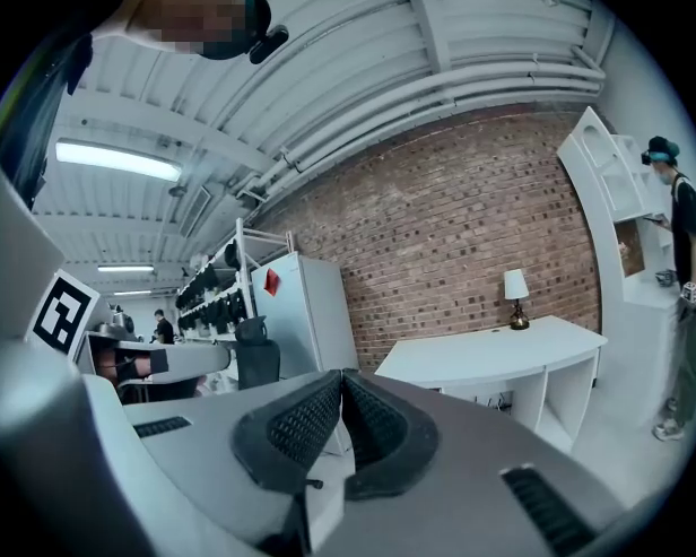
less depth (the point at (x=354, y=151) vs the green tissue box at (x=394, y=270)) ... not in frame
the desk at (x=492, y=342)-to-point at (x=397, y=184) depth gap (mm) ... 526
the point at (x=298, y=355) depth from viewpoint (mm) ... 1019
distance camera to the point at (x=481, y=210) (mm) ... 1038
